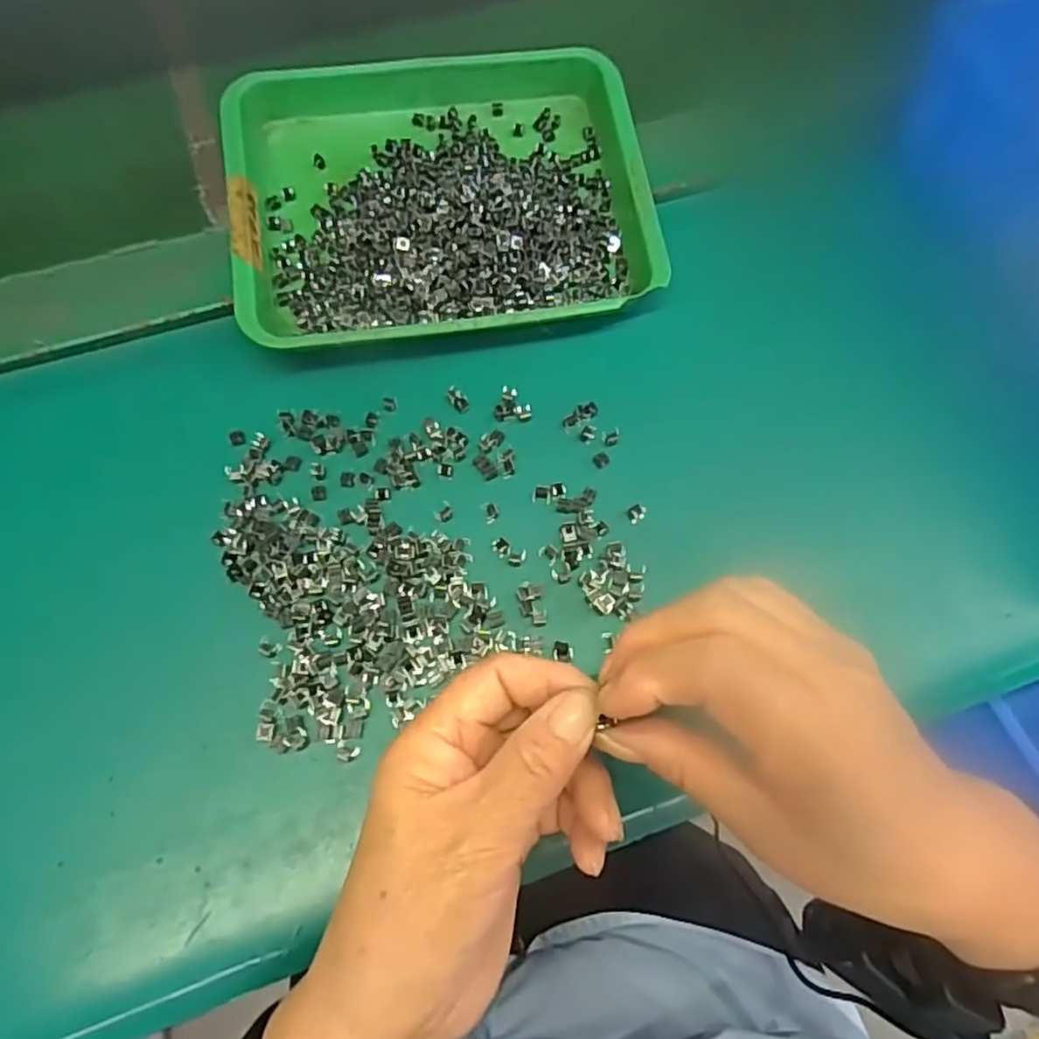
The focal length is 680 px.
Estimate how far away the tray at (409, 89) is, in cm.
36.3
